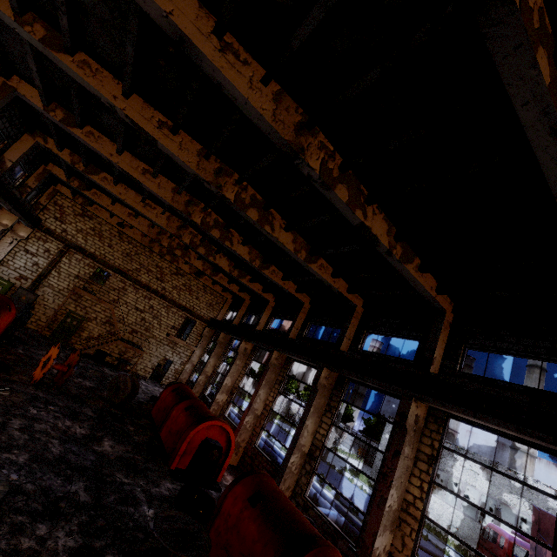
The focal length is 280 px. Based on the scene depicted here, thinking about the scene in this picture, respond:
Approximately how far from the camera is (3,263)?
68.1 feet

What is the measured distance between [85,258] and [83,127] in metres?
14.5

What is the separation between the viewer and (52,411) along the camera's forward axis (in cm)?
1100

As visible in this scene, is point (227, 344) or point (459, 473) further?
point (459, 473)

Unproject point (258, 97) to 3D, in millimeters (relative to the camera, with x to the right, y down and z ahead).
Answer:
(-488, -4311, 6648)

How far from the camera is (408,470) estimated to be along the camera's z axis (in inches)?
361

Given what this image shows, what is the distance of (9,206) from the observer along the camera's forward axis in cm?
1584

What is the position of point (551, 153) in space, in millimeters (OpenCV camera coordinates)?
(4573, -2093, 4668)

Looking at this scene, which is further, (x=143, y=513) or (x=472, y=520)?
(x=472, y=520)

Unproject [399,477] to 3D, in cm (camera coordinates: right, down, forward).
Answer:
(389, 637, 891)

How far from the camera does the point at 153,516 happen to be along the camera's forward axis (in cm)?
813

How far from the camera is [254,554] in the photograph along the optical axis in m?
6.59

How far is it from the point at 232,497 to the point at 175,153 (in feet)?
37.0

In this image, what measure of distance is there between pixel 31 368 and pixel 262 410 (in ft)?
40.2

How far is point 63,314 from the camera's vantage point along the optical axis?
2253 cm

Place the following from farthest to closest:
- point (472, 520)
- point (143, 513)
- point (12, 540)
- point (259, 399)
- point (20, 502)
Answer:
1. point (472, 520)
2. point (259, 399)
3. point (143, 513)
4. point (20, 502)
5. point (12, 540)

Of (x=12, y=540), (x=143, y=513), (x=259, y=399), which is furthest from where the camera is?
(x=259, y=399)

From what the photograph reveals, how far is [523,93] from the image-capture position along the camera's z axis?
13.6ft

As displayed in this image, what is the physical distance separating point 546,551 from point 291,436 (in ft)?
89.0

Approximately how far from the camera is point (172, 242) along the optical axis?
22.8 metres

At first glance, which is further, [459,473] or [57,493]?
[459,473]

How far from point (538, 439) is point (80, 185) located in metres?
26.1

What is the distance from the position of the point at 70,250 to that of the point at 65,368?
13661 mm
